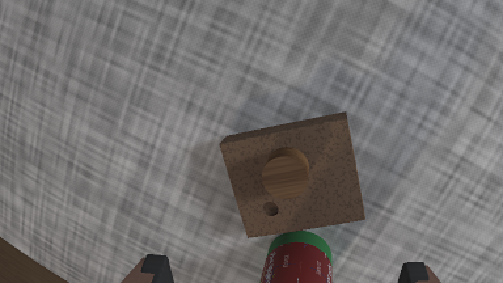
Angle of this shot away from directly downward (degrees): 20°
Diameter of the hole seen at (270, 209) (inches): 0.4 inches
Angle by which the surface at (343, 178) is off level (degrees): 0°
